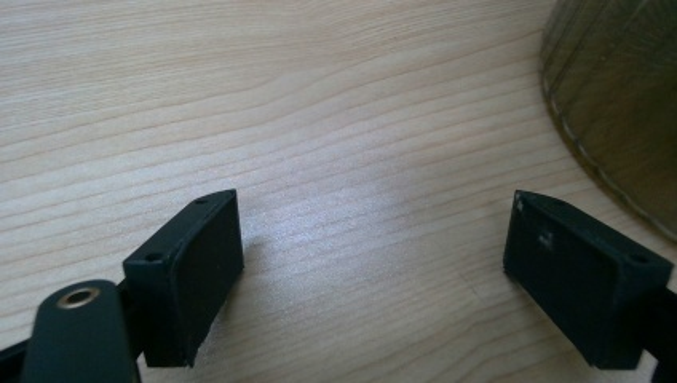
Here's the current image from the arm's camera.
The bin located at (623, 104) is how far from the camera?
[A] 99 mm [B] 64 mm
A

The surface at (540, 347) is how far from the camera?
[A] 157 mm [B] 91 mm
B

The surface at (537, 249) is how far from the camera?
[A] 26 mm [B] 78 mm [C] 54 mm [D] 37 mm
B

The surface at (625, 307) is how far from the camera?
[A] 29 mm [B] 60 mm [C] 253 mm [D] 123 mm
B

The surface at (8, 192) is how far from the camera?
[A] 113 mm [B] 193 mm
A

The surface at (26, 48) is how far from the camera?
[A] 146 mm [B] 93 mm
A

